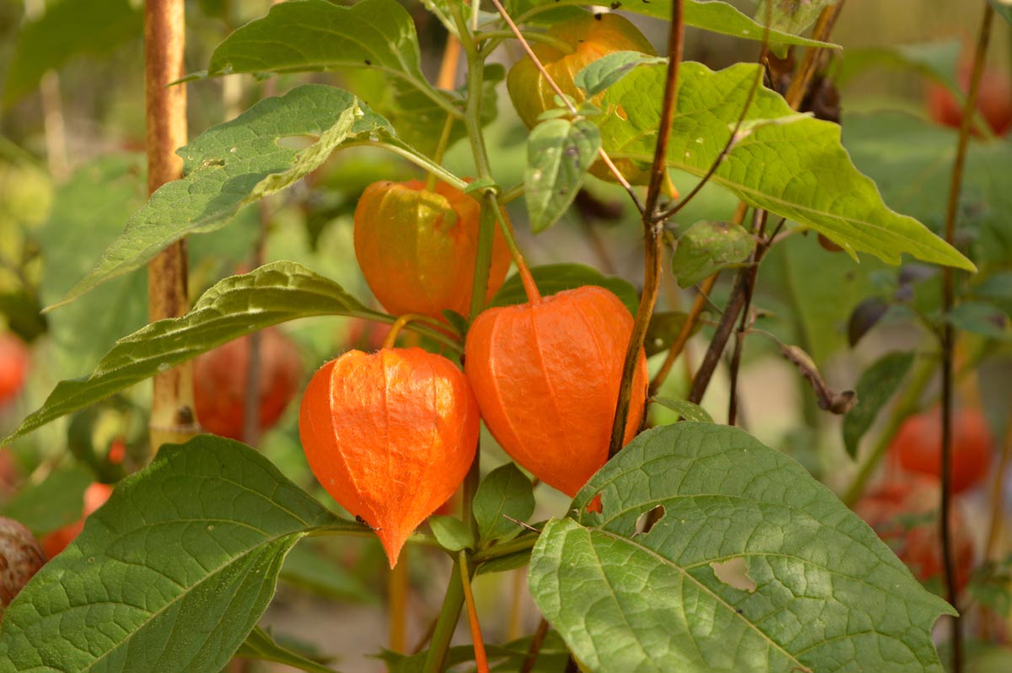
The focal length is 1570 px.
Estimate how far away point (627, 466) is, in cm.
39.5
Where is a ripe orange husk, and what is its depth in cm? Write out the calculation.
Pixel: (390, 435)
Edge pixels: (379, 350), (395, 562)
Span in the image = √((395 - 379)² + (562 - 350)²) = 213 px
Real span ≈ 5.4 cm
Depth = focal length · real span / span in the image = 1570 · 5.4 / 213 = 39.8 cm
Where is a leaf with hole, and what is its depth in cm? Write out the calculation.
Pixel: (234, 173)
Edge pixels: (50, 307), (353, 97)
Span in the image = √((353 - 50)² + (307 - 97)²) = 369 px
Real span ≈ 9.0 cm
Depth = focal length · real span / span in the image = 1570 · 9.0 / 369 = 38.3 cm
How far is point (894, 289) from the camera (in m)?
0.581
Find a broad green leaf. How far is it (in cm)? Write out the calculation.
Pixel: (767, 158)
Edge pixels: (618, 83), (973, 268)
Span in the image = √((973 - 618)² + (268 - 83)²) = 400 px
Real span ≈ 10.0 cm
Depth = focal length · real span / span in the image = 1570 · 10.0 / 400 = 39.2 cm
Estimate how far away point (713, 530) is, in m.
0.385
